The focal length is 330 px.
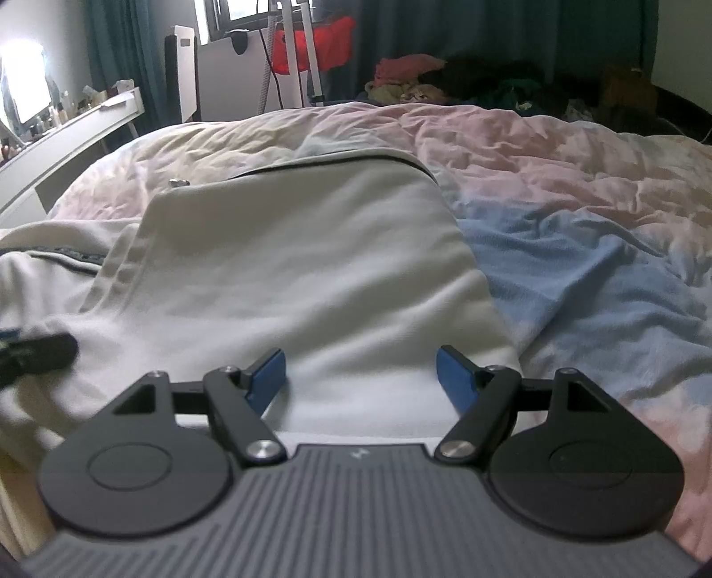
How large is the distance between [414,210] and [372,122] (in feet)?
0.92

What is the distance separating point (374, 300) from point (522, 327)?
0.09m

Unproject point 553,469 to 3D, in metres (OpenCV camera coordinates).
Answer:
(0.035, 0.034, 0.046)

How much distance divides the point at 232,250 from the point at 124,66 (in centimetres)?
193.1

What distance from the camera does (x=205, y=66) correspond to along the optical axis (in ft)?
4.31

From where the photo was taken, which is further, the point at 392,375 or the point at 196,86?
the point at 196,86

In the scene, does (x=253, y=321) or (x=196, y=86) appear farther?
(x=196, y=86)

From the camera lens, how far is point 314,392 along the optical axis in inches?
5.98

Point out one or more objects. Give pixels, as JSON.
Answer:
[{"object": "white desk", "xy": [67, 134]}]

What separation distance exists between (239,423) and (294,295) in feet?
0.42

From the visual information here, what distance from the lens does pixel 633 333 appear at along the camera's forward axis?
0.18 m

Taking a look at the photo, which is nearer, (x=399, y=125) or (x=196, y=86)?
(x=399, y=125)

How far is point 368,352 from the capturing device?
16.2 cm

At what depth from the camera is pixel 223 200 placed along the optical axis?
232 millimetres

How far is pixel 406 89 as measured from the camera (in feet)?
3.46

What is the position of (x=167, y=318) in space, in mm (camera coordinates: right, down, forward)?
(-127, 25, 191)

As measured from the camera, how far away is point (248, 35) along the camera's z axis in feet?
3.99

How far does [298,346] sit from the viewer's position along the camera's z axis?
0.558 ft
